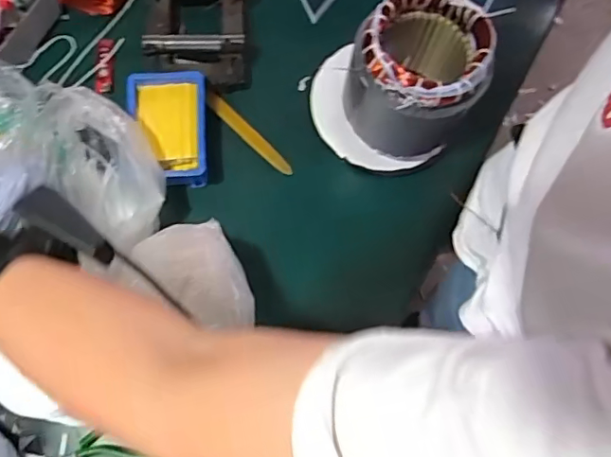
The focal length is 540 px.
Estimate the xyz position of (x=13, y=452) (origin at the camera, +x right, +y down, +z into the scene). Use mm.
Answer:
(-326, 251, 579)

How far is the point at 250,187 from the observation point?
0.725 m

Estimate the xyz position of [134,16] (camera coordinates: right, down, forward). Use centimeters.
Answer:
(-25.2, -31.2, 77.7)

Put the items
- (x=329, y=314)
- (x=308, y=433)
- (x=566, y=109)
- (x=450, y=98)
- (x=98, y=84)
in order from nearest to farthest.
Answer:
1. (x=308, y=433)
2. (x=566, y=109)
3. (x=450, y=98)
4. (x=329, y=314)
5. (x=98, y=84)

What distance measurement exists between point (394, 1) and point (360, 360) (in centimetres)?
50.5

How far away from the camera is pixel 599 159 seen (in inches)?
10.79

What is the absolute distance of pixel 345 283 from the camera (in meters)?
0.678

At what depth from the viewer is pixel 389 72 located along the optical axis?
0.585 m

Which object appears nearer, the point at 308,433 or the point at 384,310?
the point at 308,433

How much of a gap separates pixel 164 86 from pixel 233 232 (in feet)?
0.717

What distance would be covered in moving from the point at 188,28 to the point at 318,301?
43.3 cm

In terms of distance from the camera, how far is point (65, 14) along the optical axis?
784mm

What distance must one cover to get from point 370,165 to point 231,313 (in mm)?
283

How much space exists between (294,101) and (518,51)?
1.129ft

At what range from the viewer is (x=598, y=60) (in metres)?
0.399

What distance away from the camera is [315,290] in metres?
0.676

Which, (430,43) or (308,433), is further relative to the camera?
(430,43)

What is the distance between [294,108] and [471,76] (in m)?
0.261

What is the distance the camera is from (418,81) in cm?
57.3

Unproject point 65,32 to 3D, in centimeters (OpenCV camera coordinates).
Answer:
(-35.2, -28.8, 77.1)

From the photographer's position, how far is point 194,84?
720 mm

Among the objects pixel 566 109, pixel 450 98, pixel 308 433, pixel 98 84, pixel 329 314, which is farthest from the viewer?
pixel 98 84

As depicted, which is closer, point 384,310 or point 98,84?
point 384,310
